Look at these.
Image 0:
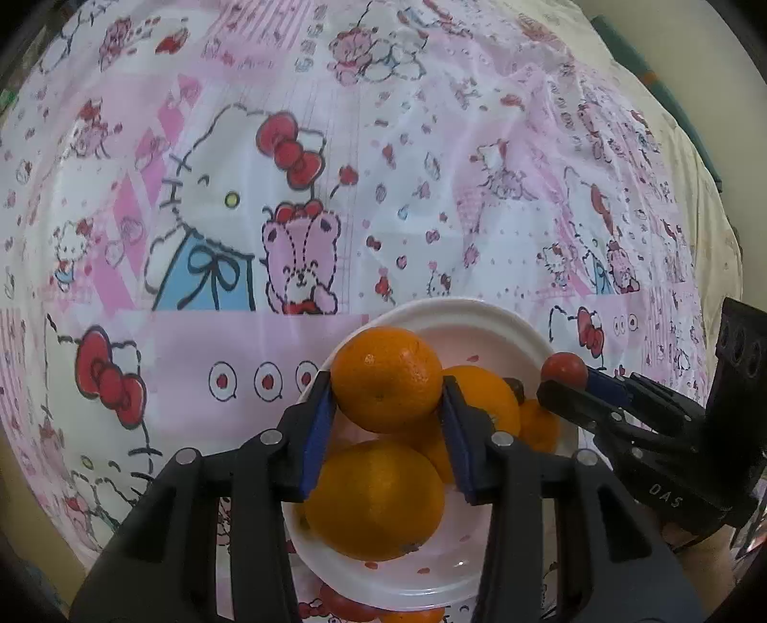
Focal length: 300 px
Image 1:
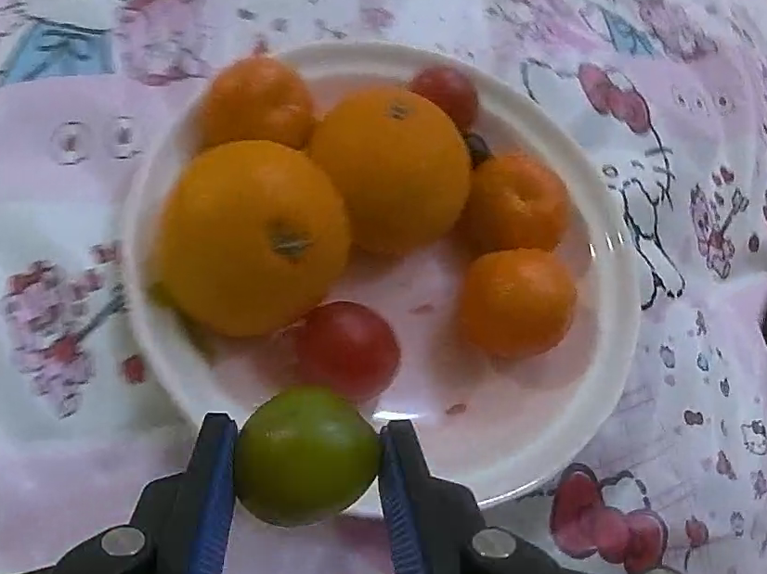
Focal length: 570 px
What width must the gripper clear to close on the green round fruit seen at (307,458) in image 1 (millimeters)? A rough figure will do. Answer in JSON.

{"estimate_mm": 32}

